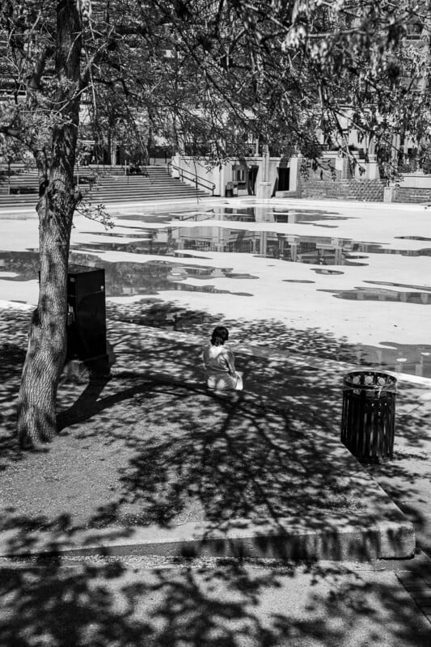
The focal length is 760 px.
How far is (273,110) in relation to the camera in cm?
852

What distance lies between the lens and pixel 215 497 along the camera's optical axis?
7004 mm

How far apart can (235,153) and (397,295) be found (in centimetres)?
962

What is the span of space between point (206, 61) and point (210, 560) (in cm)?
616

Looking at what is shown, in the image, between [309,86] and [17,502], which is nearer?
[17,502]

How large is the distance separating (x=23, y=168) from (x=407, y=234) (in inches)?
1091

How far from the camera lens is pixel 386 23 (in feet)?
20.3

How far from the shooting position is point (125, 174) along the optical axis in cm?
5416

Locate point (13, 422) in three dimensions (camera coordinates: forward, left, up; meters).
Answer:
(8.82, 2.34, -1.15)

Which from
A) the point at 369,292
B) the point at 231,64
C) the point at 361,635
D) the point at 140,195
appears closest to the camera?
the point at 361,635

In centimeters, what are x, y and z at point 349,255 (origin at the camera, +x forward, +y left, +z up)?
(2627, -462, 235)

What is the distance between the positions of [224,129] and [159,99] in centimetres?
92

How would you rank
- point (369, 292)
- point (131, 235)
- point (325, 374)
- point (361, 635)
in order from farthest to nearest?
point (131, 235)
point (369, 292)
point (325, 374)
point (361, 635)

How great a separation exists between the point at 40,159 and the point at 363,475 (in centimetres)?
462

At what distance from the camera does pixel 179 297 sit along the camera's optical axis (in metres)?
18.3

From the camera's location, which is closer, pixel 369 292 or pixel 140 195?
pixel 369 292

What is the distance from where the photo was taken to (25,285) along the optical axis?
19.4 m

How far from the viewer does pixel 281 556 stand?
6.36 metres

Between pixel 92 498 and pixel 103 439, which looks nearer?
pixel 92 498

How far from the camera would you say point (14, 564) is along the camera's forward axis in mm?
6016

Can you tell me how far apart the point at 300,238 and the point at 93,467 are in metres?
25.3

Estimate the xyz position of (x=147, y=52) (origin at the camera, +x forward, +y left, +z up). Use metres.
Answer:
(10.49, 0.93, 3.73)

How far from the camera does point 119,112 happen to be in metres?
10.1
